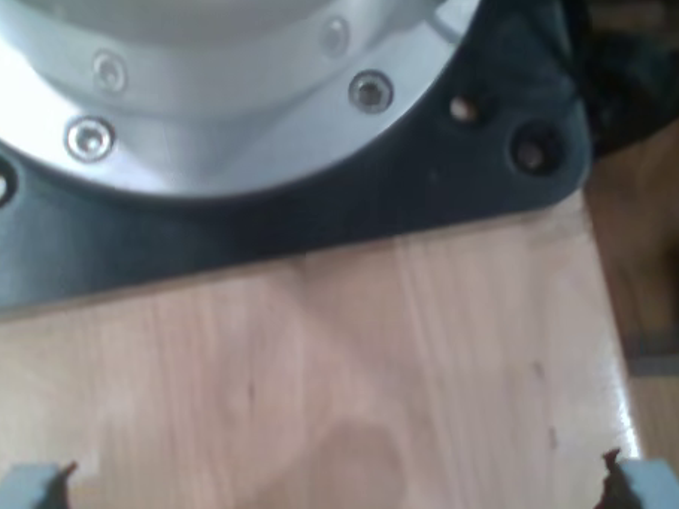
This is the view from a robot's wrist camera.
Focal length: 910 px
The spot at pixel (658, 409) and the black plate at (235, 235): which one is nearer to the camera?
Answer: the black plate at (235, 235)
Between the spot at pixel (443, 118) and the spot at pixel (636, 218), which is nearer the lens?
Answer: the spot at pixel (443, 118)
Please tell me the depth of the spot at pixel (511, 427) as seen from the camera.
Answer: about 0.187 meters
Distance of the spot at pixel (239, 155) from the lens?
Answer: about 0.172 meters
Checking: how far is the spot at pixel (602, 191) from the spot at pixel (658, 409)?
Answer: about 0.244 meters
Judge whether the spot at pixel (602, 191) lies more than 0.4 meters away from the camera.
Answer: yes
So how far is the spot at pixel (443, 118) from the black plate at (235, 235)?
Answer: about 0.049 meters
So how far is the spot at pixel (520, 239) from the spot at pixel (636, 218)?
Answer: about 0.865 meters
